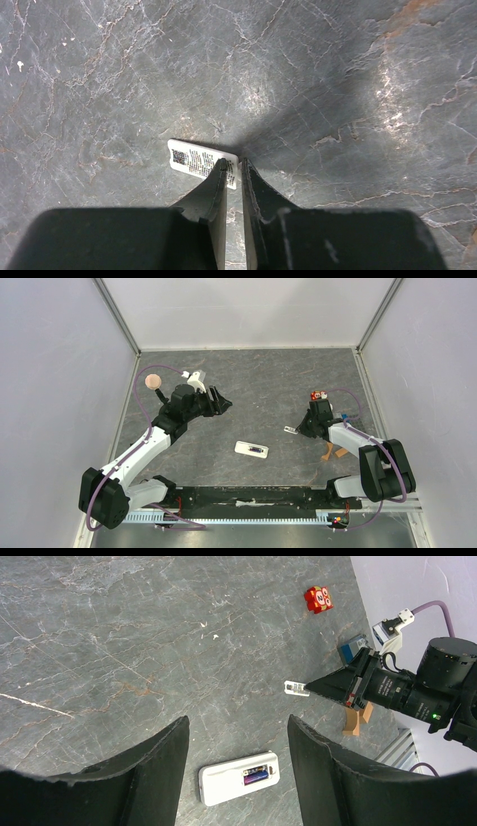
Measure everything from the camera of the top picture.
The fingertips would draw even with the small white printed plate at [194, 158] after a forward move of 0.014 metres.
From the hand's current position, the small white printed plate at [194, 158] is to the left.
